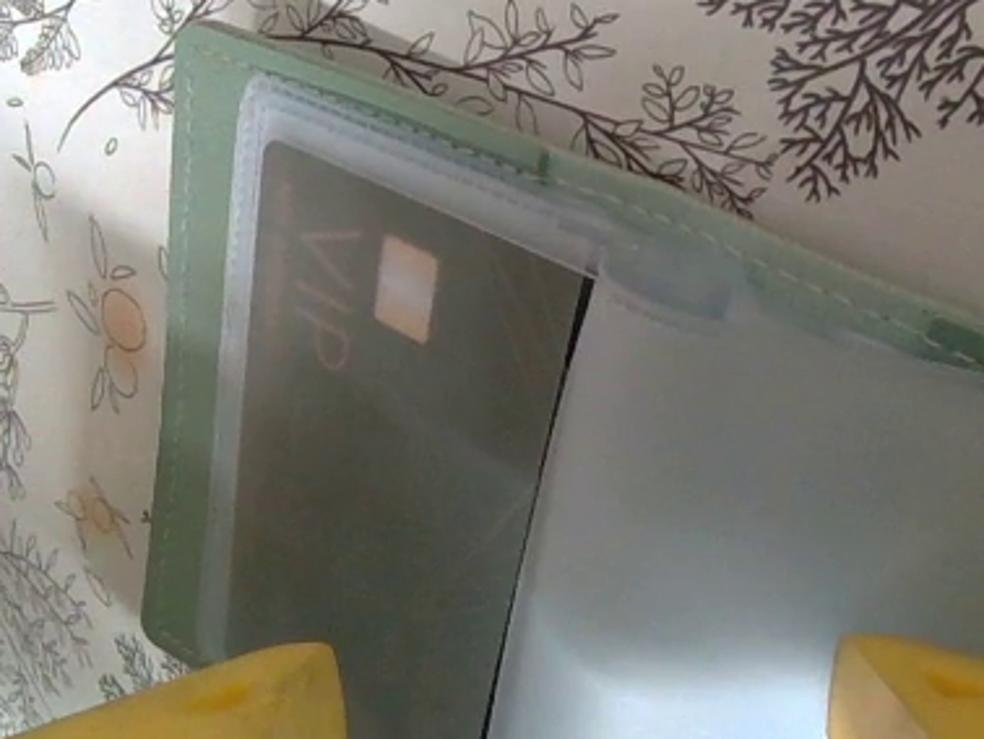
**Question:** How far forward must the end effector still travel before its fingertips draw level with the black card located at <407, 352>, in m? Round it. Digits only.
**Answer:** 0.04

**Question:** Quick one: is the black card located at <407, 352> leftward of the tool tip?
**Answer:** yes

